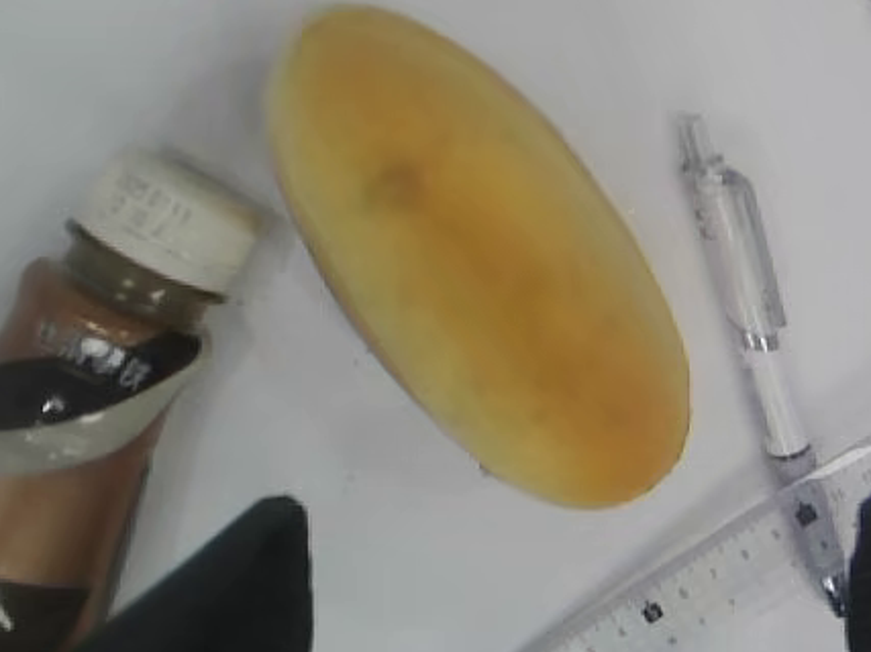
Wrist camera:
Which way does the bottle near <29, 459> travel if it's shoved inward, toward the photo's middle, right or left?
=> right
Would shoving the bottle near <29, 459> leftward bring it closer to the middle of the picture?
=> no
